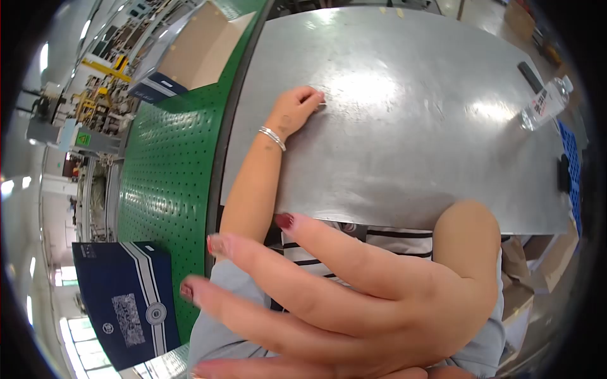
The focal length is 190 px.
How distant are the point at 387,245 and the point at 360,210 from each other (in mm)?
165

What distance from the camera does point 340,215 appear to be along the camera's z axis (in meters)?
0.335

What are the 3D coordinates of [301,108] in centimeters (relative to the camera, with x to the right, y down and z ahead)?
(0.3, -15.3, 32.4)

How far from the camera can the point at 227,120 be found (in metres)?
0.440

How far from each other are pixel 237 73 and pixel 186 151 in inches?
10.69

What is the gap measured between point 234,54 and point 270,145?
43.1 cm

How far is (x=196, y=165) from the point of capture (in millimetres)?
462

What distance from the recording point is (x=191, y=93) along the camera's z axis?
0.526 m

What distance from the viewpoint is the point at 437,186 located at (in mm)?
278

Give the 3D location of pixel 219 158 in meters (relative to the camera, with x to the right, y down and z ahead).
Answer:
(-0.193, -0.085, 0.434)

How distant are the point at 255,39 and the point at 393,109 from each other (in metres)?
0.490

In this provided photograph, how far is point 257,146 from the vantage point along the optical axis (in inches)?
12.90

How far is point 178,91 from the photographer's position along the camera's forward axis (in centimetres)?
52.9

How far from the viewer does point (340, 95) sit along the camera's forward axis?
1.180 ft

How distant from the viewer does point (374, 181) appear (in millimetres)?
320

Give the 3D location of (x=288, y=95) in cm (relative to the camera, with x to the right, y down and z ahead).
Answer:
(-2.0, -18.4, 32.9)
